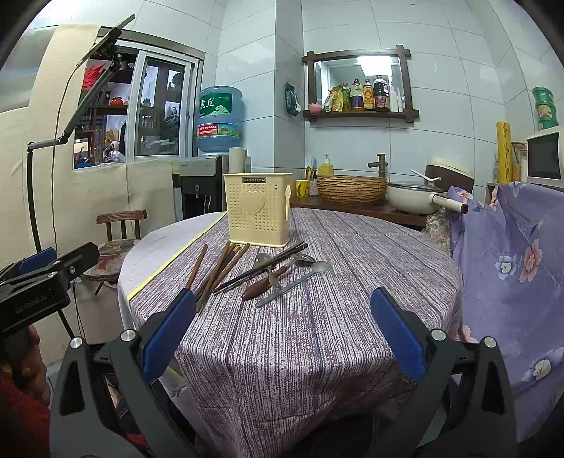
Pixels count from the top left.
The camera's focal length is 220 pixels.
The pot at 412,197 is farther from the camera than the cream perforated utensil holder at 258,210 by 332 mm.
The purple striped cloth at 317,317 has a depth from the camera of 232 mm.
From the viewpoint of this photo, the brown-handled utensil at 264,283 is 293 mm away.
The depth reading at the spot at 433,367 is 48 mm.
